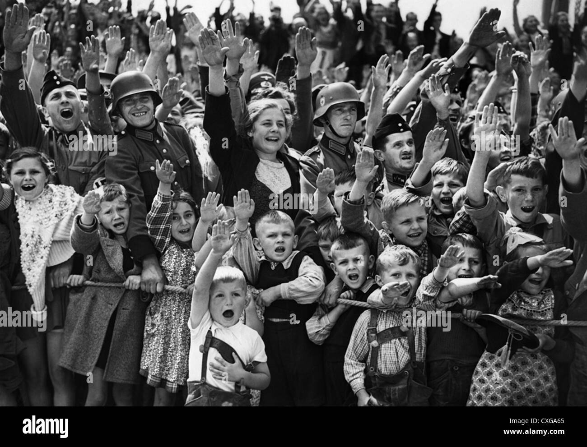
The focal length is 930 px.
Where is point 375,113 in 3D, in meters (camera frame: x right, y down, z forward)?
(0.57, -0.77, 6.50)

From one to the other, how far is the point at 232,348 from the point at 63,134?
2.05 metres

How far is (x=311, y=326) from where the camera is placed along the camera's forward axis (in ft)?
17.8

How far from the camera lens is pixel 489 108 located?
5.73 m

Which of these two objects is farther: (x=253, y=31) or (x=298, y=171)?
(x=253, y=31)

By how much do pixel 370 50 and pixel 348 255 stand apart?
139 inches

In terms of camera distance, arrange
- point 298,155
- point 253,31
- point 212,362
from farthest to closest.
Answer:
1. point 253,31
2. point 298,155
3. point 212,362

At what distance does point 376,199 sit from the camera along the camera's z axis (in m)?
5.99

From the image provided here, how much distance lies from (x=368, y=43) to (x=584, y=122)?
263cm

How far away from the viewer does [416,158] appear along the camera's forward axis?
255 inches

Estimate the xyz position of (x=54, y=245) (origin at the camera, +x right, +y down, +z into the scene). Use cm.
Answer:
(-148, 14, 574)

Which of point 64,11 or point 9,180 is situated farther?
point 64,11

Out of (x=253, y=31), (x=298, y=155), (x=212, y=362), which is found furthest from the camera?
(x=253, y=31)

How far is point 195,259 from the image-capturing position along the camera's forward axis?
18.2 feet

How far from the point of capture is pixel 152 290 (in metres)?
5.50

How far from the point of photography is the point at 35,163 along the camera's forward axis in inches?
224

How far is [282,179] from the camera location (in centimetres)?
598

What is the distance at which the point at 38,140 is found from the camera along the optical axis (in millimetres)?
6059

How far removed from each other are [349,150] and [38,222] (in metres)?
2.11

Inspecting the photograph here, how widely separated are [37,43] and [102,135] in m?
0.95

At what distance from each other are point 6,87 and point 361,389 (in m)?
2.91

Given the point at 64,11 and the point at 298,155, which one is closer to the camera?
the point at 298,155

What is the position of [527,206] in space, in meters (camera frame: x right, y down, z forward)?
(1.39, -0.10, 5.50)
